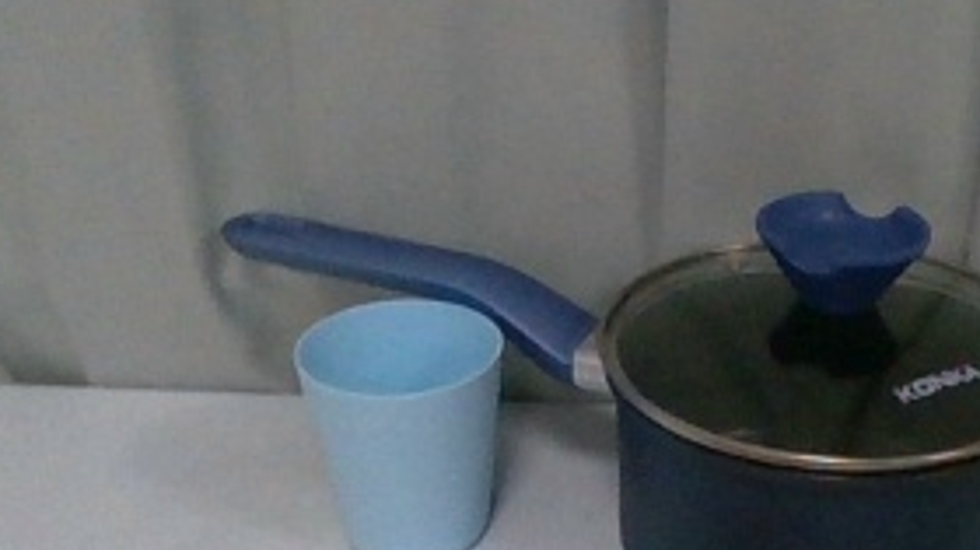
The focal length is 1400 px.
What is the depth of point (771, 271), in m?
0.56
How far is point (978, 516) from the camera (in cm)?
47.5
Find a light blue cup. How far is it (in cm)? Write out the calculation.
Pixel: (421, 478)
Endpoints: (320, 432), (495, 432)
Size in pixels = 495 - 320 = 175 px
Real size ~ 6.4 cm
Distance = focal length * real size / size in pixels = 1400 * 6.4 / 175 = 51.2 cm
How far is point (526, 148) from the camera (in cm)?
55.9
